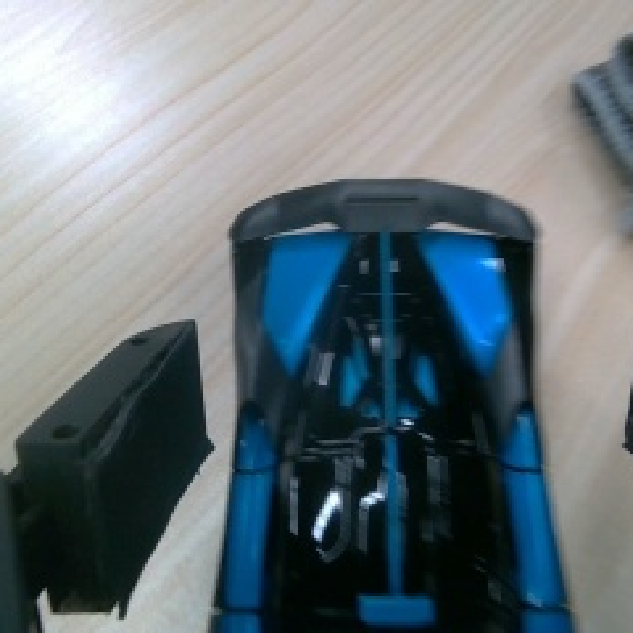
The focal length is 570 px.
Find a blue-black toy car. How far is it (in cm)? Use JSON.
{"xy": [391, 526], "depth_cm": 10.0}
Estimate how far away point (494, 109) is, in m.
0.191
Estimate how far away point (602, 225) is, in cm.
16.9
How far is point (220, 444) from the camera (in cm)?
13.8
